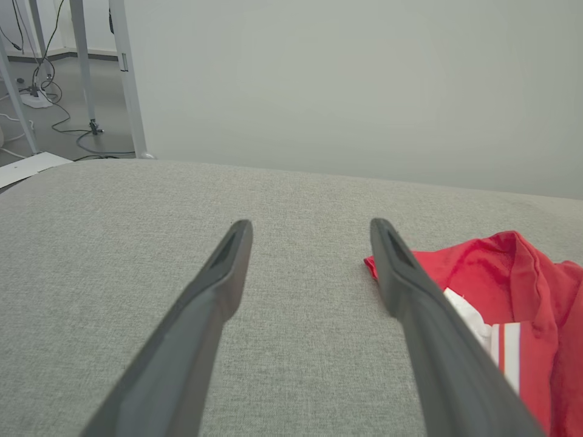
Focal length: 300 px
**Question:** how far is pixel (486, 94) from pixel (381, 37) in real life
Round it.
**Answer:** 23cm

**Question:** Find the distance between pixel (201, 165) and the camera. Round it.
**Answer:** 42cm

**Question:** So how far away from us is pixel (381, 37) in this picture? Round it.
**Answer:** 49cm

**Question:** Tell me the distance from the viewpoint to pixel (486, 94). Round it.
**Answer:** 53cm

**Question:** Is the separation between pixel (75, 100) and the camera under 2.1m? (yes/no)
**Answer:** yes

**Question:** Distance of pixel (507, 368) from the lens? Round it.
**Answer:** 19cm

